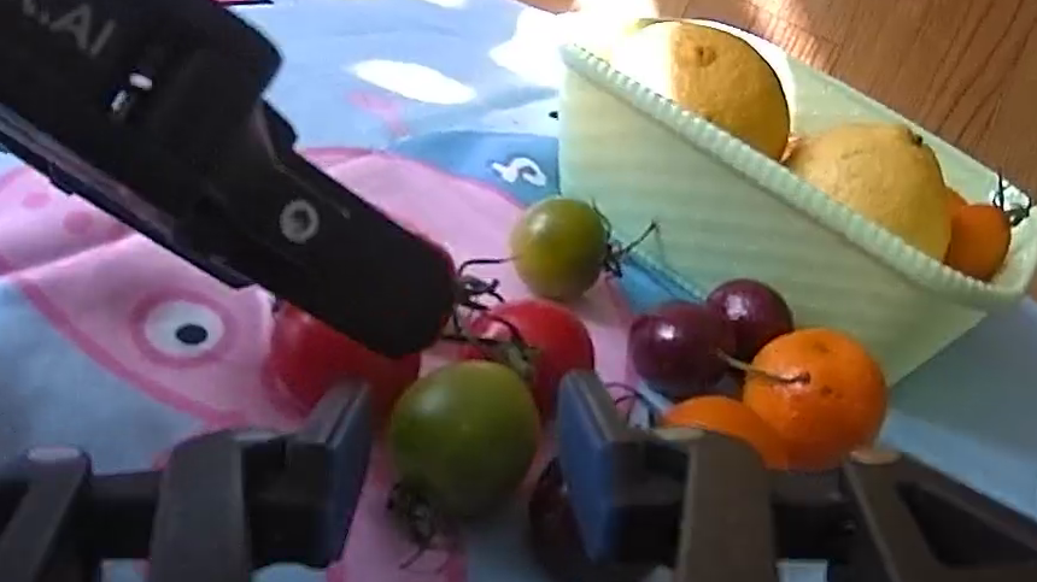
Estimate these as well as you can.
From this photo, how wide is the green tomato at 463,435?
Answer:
Close to 2.8 cm.
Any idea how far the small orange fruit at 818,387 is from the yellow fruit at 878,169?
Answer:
Roughly 10.3 cm.
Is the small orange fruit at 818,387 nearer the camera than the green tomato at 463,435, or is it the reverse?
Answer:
Pretty sure it's the green tomato.
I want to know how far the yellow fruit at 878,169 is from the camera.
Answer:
The depth is 26.9 cm.
